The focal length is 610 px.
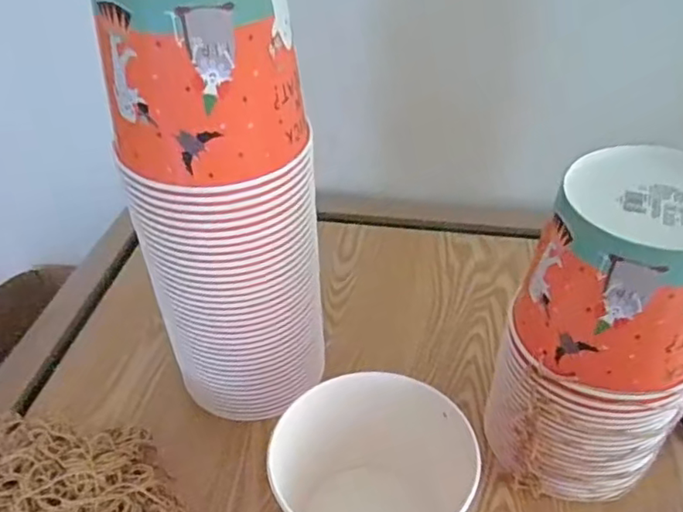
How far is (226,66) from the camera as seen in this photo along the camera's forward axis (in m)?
0.424

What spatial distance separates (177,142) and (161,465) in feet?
1.097

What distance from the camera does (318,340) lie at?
658 mm

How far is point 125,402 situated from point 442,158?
50.7 centimetres

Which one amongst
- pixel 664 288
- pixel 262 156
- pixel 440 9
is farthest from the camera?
pixel 440 9

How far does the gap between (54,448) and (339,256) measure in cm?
43.4

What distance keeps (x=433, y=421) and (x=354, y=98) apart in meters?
0.514

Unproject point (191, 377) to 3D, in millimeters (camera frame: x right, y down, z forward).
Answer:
(-158, 129, 626)

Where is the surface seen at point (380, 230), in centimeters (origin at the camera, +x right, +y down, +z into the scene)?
(5.5, -3.2, 88.2)

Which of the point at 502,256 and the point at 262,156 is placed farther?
the point at 502,256

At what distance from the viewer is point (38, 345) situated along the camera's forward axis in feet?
2.416

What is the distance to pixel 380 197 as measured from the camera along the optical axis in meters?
0.884

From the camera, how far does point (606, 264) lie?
41.3cm

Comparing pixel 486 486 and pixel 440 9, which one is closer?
pixel 486 486

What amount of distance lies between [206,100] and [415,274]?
446mm

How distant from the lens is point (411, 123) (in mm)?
847

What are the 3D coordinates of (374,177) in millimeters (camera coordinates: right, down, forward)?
(47, -106, 884)

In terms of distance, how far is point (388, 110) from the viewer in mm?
856

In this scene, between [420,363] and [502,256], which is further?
[502,256]

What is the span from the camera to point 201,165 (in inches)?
17.84

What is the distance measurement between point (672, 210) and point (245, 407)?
1.397 ft

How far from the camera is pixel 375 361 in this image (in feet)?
2.318

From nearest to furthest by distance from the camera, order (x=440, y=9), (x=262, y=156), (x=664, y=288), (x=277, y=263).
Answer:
(x=664, y=288)
(x=262, y=156)
(x=277, y=263)
(x=440, y=9)
